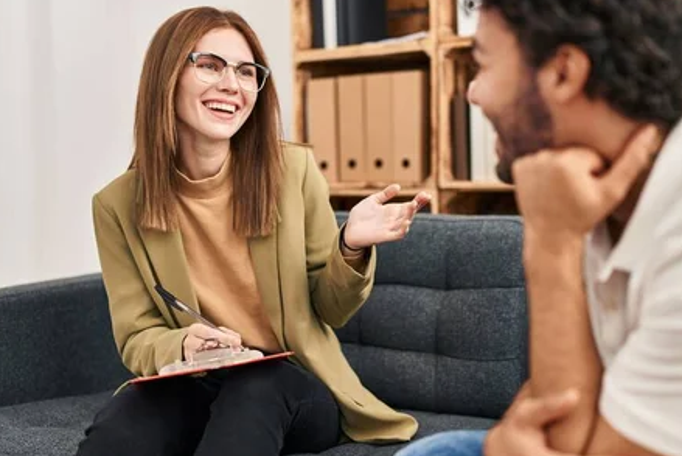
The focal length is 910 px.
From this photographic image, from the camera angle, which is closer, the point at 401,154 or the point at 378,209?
the point at 378,209

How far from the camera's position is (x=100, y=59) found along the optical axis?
10.1ft

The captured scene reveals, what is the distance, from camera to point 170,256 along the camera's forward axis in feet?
5.41

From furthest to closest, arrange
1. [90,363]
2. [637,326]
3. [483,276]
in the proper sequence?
[90,363], [483,276], [637,326]

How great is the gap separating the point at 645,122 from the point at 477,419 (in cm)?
101

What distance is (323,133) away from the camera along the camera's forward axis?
281 centimetres

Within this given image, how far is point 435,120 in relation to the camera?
2.59 metres

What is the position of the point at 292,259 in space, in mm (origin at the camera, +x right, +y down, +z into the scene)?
(-86, 56, 1649)

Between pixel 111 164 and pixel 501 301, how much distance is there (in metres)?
1.81

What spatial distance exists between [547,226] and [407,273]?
1.05m

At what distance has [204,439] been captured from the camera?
138cm

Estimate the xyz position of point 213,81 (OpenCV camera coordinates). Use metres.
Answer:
(-0.22, -0.26, 1.63)

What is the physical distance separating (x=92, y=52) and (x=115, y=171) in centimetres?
41

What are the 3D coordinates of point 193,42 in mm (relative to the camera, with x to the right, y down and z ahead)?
(-260, -326, 1625)

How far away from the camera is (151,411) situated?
4.85 ft

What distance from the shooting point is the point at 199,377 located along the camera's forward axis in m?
1.59

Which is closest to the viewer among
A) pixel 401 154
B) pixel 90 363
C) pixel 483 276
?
pixel 483 276

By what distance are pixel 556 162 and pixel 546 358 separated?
0.18 m

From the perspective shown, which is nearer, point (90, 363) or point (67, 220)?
point (90, 363)

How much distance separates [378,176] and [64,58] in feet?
3.63

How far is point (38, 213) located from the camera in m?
2.94

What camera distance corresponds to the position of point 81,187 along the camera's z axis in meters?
3.07

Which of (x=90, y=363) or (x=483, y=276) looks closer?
(x=483, y=276)
